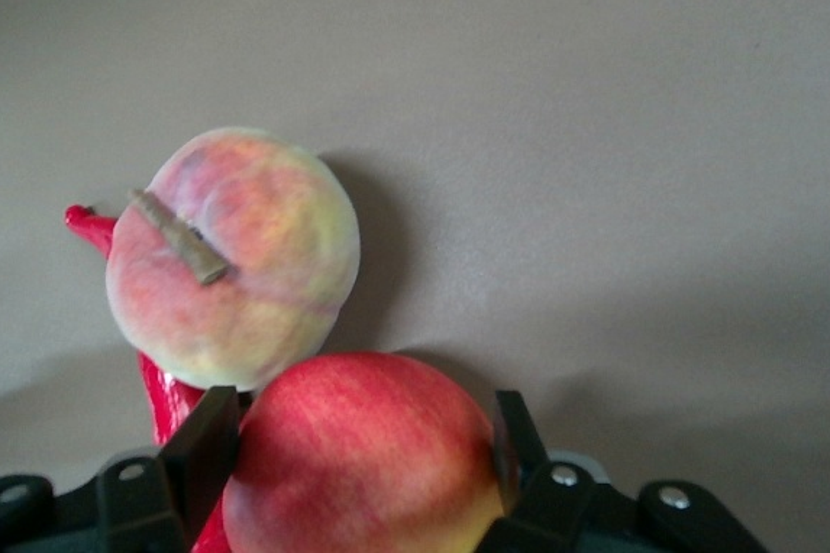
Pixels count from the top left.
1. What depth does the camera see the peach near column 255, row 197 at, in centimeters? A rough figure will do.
15 cm
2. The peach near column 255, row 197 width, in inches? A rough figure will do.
3 in
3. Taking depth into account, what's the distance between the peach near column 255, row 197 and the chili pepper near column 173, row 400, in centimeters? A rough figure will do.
8 cm
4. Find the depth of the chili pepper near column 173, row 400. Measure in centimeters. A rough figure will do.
19 cm
